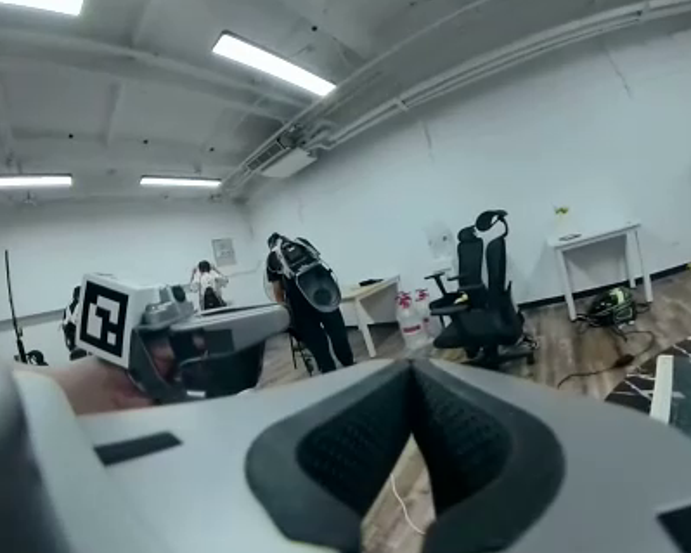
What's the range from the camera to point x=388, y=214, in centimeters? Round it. Approximately 353 cm.
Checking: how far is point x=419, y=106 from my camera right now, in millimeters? The camera is 2870 mm from point x=419, y=106.
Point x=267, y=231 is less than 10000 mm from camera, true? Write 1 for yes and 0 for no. 1
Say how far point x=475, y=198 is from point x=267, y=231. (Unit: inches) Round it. Somewhere around 167 in.
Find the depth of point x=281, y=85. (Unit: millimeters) Looks like 2859 mm.
